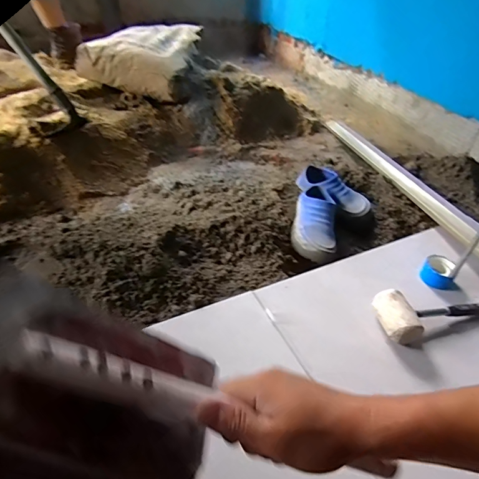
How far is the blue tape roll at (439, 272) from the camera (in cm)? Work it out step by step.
Opposite edges: (419, 271), (453, 271)
Physical span ≈ 8.2 cm
Span in the image = 453 - 419 = 34 px
Focal length ≈ 370 px
Depth = focal length · physical span / span in the image = 370 · 8.2 / 34 = 89.2 cm
